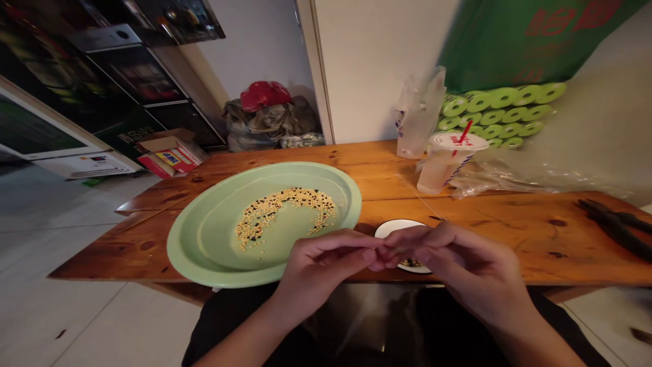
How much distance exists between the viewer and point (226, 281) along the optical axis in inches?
8.23

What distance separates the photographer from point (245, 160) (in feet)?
2.30

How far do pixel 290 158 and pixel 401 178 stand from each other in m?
0.43

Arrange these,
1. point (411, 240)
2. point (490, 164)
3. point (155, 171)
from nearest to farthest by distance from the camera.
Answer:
point (411, 240), point (490, 164), point (155, 171)

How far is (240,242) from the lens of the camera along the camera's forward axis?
13.75 inches

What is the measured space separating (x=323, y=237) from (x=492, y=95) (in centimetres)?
59.6

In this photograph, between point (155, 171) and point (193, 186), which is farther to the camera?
point (155, 171)

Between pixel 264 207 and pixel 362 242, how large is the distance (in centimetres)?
35.6

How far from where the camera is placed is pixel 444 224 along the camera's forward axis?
0.14m

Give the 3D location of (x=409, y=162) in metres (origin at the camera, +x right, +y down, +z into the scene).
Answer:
(0.265, -0.103, 0.543)

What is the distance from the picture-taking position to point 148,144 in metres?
1.29

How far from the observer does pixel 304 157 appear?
0.66 meters

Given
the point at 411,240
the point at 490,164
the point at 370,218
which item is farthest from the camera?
the point at 490,164

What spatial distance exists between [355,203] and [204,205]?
0.32 m

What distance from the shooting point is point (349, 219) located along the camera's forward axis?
0.26 metres

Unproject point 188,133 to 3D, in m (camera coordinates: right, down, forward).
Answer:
(-1.332, -0.643, 1.500)

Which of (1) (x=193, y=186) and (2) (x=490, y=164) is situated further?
(1) (x=193, y=186)

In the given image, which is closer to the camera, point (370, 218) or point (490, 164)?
point (370, 218)

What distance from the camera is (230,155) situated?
0.79 metres

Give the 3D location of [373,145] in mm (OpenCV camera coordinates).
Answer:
(179, -221, 669)

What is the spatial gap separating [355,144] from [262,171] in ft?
1.45

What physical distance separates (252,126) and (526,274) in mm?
1542

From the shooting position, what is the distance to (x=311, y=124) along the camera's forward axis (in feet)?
4.23
